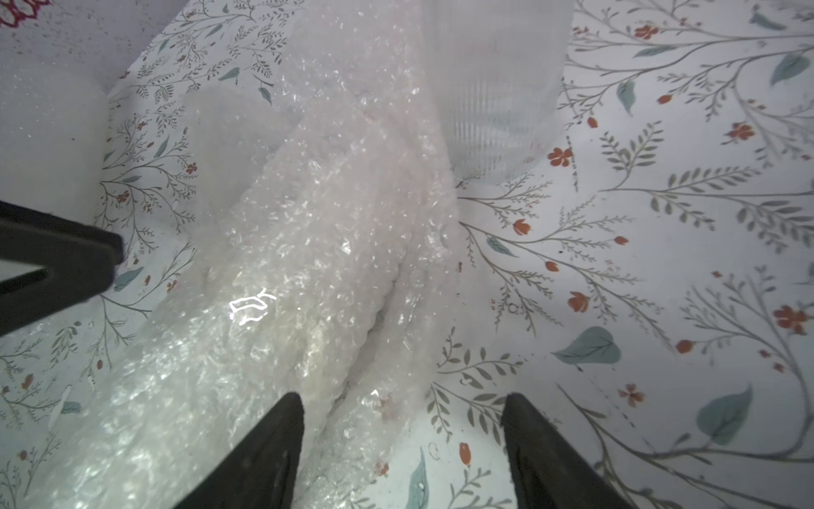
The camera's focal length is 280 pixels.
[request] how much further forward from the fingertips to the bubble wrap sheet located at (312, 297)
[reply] around 0.055m
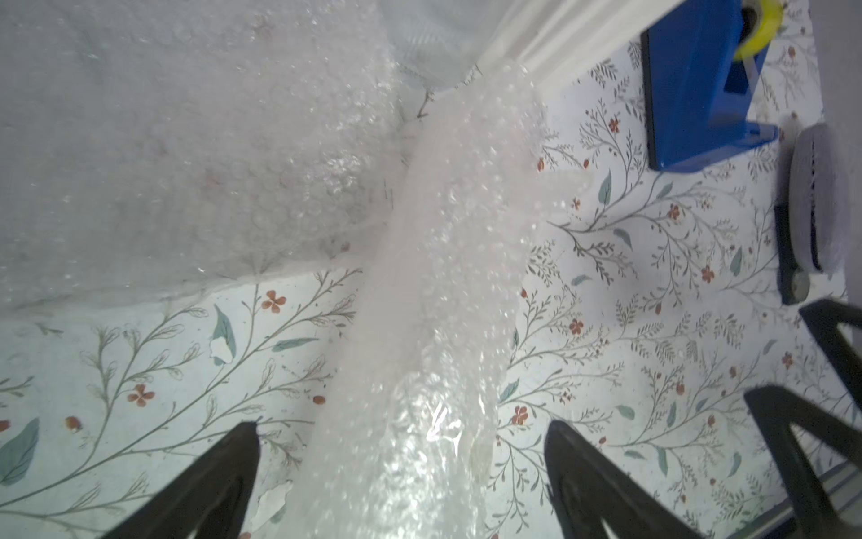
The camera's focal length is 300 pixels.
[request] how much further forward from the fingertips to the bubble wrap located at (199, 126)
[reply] around 0.138m
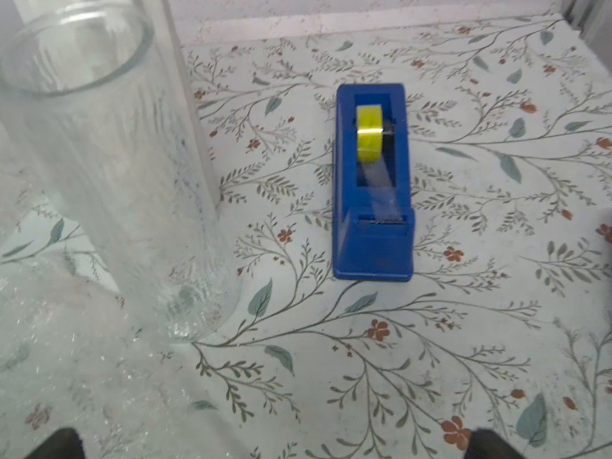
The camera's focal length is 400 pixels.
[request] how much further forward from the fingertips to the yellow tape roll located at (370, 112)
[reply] around 0.249m
